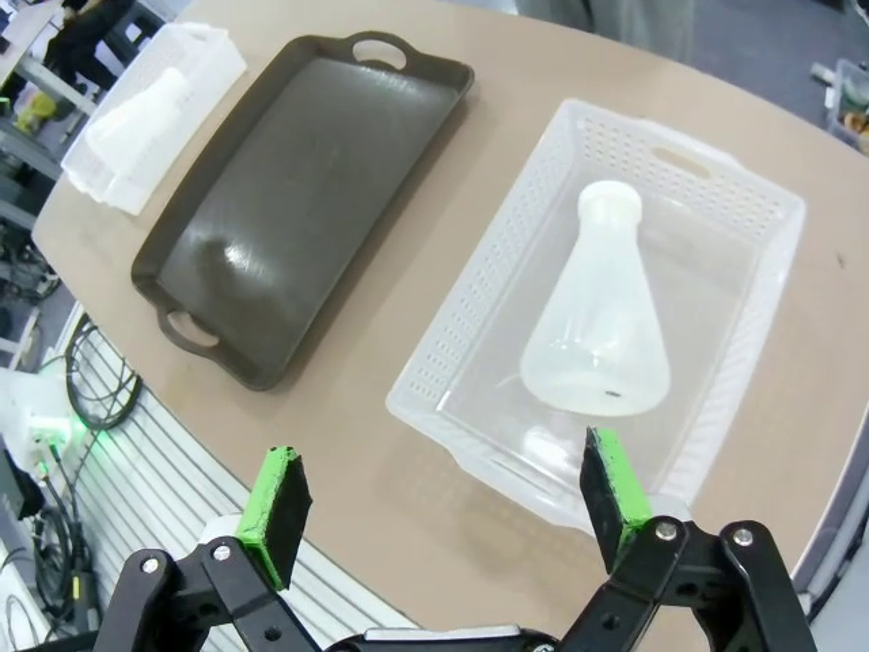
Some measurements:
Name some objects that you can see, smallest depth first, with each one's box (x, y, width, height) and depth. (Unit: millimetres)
white plastic bottle: [520, 181, 151, 236]; 303 mm
white plastic basket: [387, 101, 418, 431]; 370 mm
brown serving tray: [132, 31, 342, 359]; 501 mm
white plastic basket: [61, 23, 185, 192]; 565 mm

